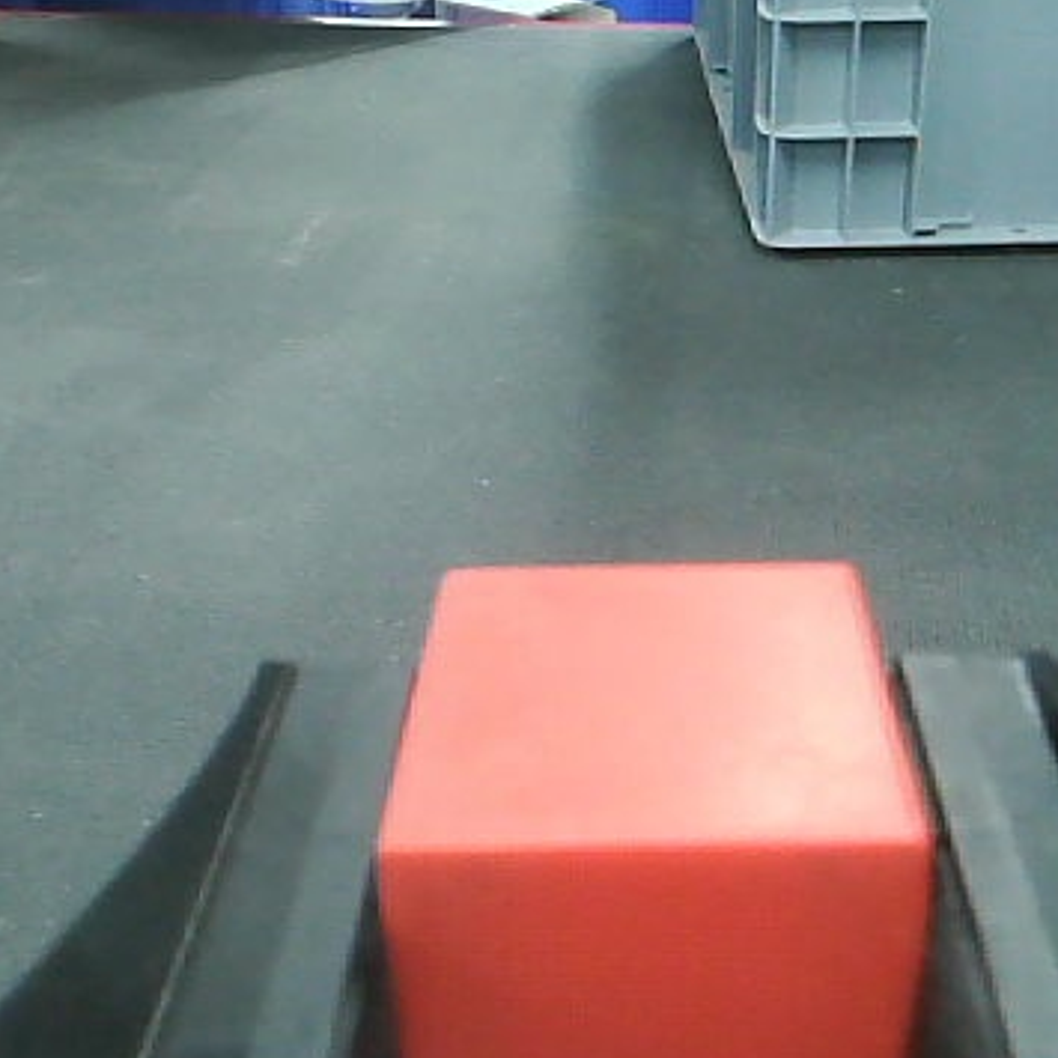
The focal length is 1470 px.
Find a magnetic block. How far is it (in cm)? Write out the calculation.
Position in the image: (660, 838)
Edges: (382, 841), (931, 841)
Span in pixels = 931 - 382 = 549 px
True span ~ 3.3 cm
Distance = focal length * true span / span in pixels = 1470 * 3.3 / 549 = 8.8 cm
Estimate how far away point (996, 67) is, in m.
0.811
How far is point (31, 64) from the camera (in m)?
1.287
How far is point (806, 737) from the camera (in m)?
0.095
